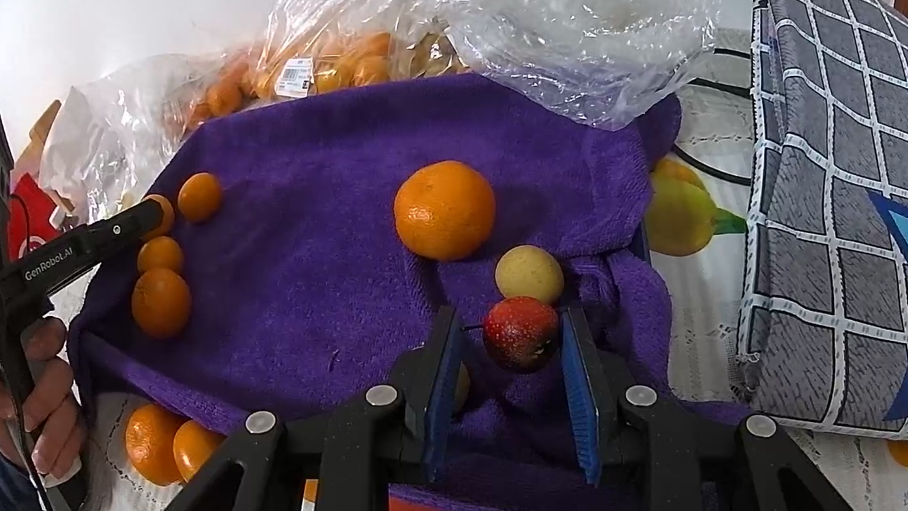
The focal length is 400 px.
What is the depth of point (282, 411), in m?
0.133
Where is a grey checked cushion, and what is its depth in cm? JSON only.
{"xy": [828, 275], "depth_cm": 12.1}
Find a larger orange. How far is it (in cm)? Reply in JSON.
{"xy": [446, 204], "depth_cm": 15.4}
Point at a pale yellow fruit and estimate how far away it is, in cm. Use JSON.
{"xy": [526, 272], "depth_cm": 14.4}
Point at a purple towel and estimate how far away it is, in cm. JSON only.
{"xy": [308, 292], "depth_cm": 17.2}
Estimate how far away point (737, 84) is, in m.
0.237
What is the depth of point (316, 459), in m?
0.063
